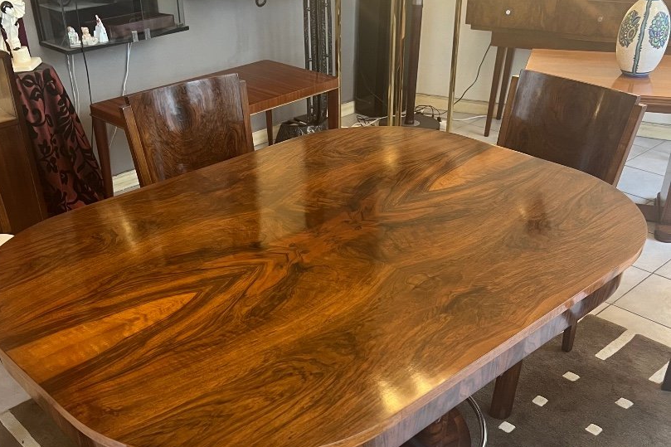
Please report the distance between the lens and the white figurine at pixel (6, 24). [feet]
10.3

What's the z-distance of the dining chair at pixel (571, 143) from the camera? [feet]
8.6

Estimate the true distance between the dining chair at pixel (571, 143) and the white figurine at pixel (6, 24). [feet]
6.0

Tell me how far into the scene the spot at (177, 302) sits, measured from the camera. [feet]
6.2

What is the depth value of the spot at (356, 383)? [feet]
5.6

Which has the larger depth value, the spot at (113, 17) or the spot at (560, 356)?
spot at (113, 17)

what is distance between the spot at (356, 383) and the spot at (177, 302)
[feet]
1.4

